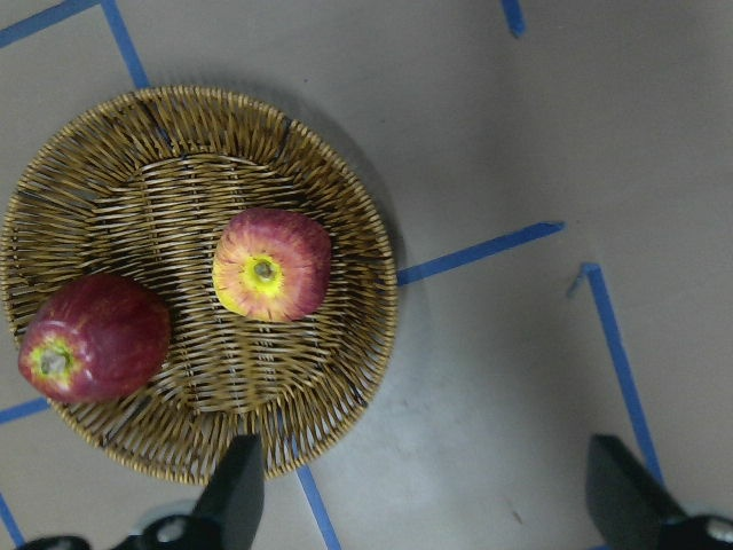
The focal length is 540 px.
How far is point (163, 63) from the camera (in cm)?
33.9
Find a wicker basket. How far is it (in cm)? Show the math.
Position in the image: (133, 191)
Opposite edges: (100, 104), (302, 464)
Span in the image = √((302 − 100)² + (464 − 104)²) = 413 px
True span ≈ 24.5 cm
Depth = focal length × true span ÷ span in the image = 540 × 24.5 ÷ 413 = 32.0 cm
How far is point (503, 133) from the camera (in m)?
0.337
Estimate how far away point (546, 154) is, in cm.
33.8
